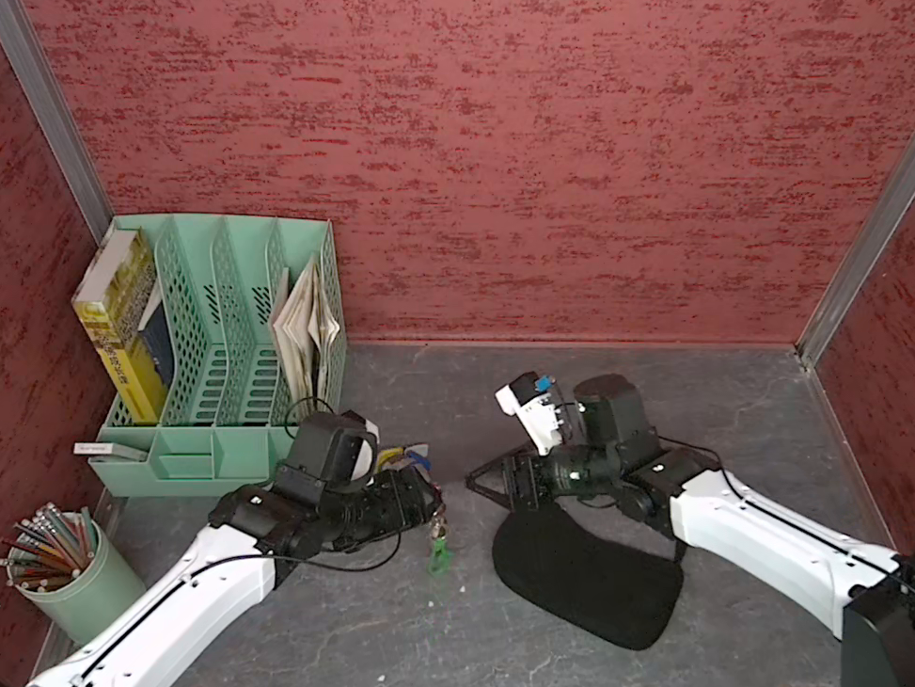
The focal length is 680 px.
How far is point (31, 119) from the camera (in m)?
0.903
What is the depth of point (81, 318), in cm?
91.9
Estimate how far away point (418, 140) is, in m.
0.957
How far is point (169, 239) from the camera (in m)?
1.021
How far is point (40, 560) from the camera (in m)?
0.822
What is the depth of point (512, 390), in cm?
77.1
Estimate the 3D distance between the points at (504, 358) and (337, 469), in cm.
63.6
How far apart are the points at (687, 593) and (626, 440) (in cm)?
37.3
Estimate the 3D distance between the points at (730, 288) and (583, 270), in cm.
26.2
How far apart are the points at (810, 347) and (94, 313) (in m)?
1.182
